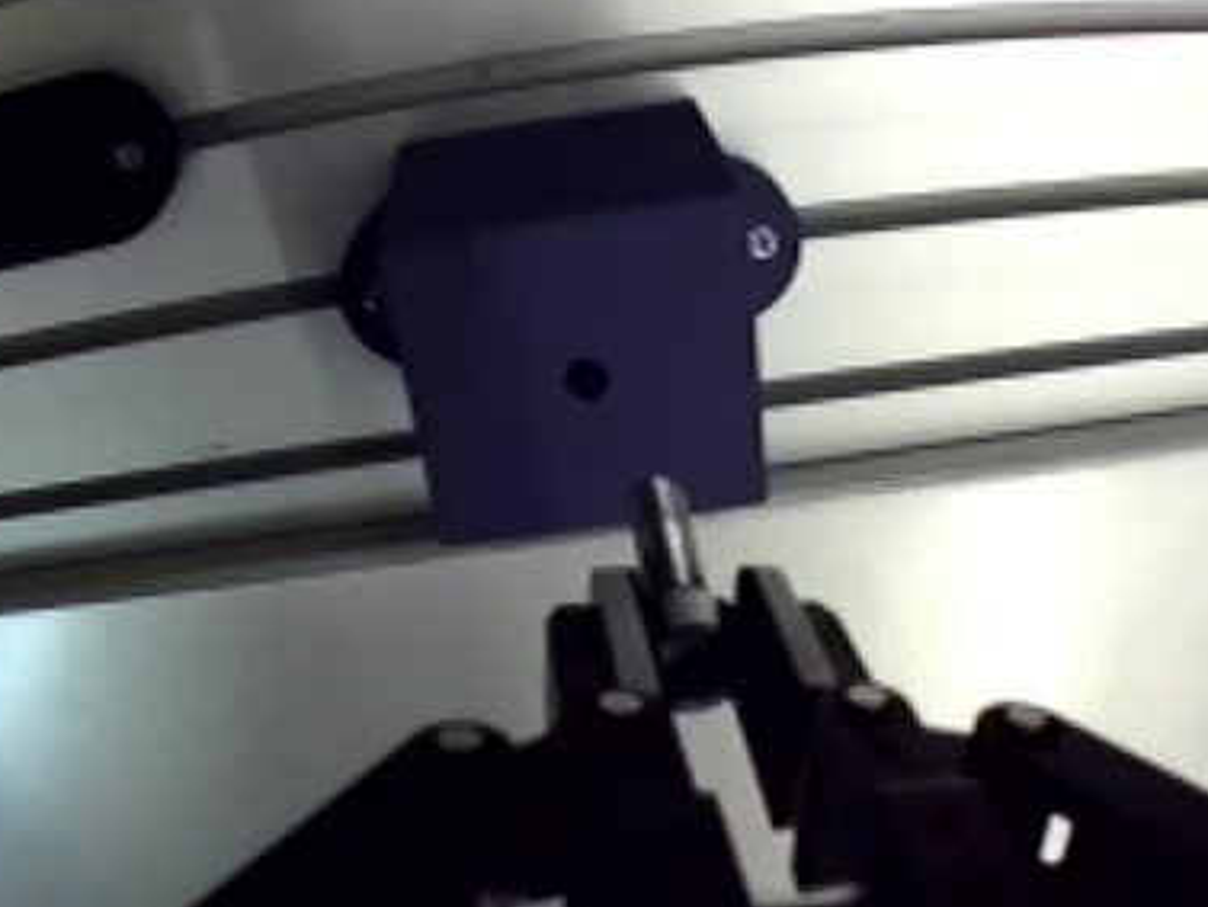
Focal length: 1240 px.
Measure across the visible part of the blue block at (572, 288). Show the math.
Physical span ≈ 9.8 cm
Edges: (545, 120), (612, 528)
Span in the image = sqrt((612 - 545)^2 + (528 - 120)^2) = 413 px
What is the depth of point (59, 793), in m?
0.42
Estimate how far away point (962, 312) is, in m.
0.32
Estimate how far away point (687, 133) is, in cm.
26.7
